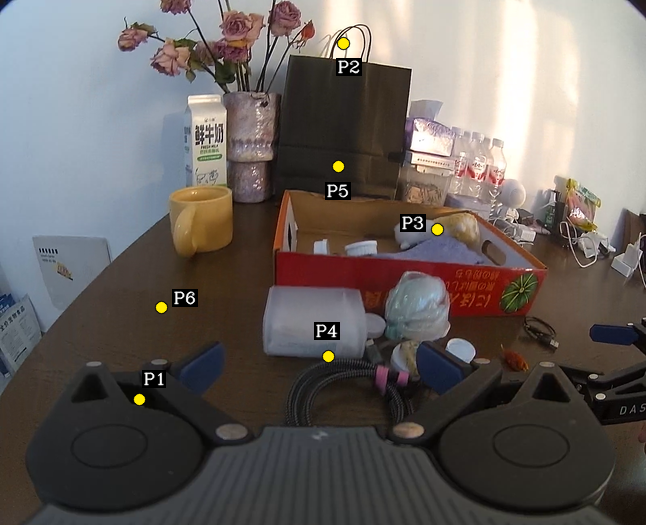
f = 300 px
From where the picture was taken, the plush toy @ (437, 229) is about 44.1 cm away.
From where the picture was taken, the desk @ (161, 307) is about 29.1 cm away.
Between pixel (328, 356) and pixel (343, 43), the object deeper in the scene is pixel (343, 43).
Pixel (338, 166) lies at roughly 59.7 cm from the camera.
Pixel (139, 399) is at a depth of 7.8 cm.
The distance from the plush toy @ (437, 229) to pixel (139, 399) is 44.7 cm.
